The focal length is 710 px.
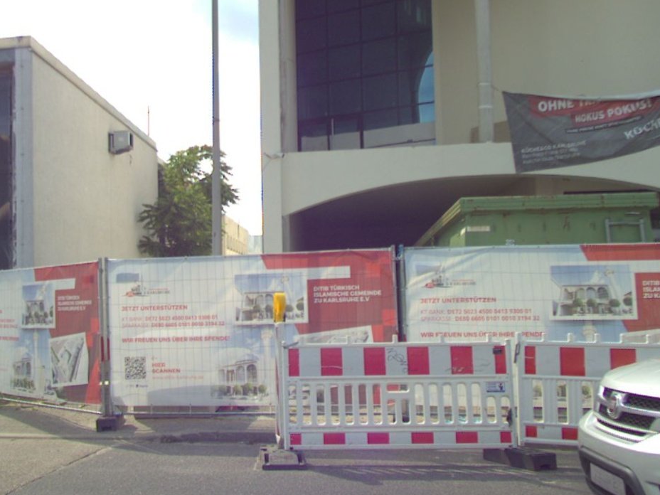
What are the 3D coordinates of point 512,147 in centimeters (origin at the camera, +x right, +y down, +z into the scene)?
(372, -202, 1559)

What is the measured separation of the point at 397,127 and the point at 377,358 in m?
15.3

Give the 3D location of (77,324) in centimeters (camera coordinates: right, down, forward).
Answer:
(-313, 94, 850)

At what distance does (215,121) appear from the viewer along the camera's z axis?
10.0 m

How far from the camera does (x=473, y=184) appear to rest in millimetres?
18257

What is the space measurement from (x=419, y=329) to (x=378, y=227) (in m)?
20.8

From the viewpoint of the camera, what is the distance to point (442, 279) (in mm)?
8135

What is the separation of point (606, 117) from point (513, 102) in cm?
188

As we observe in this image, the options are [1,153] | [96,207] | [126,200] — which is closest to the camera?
[1,153]

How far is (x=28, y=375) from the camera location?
30.0 feet

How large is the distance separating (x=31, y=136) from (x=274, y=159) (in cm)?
561

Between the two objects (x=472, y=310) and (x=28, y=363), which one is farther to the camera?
(x=28, y=363)

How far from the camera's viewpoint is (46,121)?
16219 millimetres

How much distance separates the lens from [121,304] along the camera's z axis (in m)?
8.25

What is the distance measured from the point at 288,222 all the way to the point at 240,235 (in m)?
48.5

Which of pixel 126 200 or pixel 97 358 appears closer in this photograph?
pixel 97 358

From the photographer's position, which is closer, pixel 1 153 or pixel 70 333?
pixel 70 333

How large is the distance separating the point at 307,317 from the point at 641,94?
10.7 meters

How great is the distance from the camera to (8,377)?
941 cm

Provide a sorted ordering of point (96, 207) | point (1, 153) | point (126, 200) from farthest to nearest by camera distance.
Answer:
point (126, 200) > point (96, 207) > point (1, 153)

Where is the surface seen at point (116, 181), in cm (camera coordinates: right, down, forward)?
(-673, -202, 2170)

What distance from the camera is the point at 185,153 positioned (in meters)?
28.1

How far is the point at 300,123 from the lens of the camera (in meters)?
22.3
